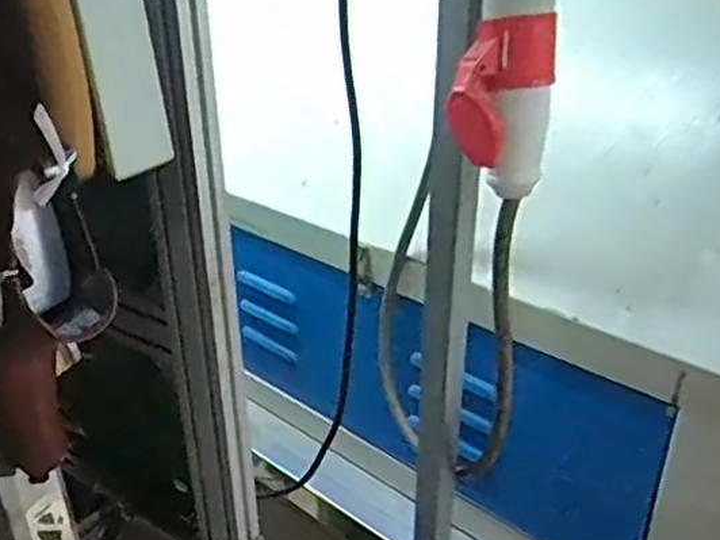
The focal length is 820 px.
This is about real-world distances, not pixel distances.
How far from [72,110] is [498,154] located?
0.311 m

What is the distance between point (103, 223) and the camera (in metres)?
0.697

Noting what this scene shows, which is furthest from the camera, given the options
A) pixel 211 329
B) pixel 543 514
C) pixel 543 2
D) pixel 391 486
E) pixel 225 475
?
pixel 391 486

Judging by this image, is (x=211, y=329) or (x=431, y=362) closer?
(x=211, y=329)

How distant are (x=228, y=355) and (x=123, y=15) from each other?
322mm

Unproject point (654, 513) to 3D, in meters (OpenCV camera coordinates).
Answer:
(0.286, 0.241, 0.830)

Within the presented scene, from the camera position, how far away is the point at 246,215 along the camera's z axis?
1056 millimetres

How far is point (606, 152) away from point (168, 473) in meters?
0.578

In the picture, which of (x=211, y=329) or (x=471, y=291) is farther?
(x=471, y=291)

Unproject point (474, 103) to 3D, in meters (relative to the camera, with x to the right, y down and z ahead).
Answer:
(0.076, -0.113, 0.603)

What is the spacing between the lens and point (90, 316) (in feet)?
1.413

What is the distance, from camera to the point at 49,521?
0.598 m

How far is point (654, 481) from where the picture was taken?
81.8 cm

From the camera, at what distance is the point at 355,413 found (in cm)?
109.5

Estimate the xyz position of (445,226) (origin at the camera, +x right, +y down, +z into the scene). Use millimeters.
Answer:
(70, -35, 722)

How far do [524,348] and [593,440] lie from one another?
114 mm

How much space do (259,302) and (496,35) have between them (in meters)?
0.630

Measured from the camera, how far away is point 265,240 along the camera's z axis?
42.38 inches

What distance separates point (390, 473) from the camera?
43.04 inches

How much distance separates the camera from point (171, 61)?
58.2cm

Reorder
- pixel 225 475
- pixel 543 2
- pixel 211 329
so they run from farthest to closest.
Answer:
pixel 225 475 > pixel 211 329 > pixel 543 2

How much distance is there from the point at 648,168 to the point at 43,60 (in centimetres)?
58.3

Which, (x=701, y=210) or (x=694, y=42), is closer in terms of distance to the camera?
(x=701, y=210)
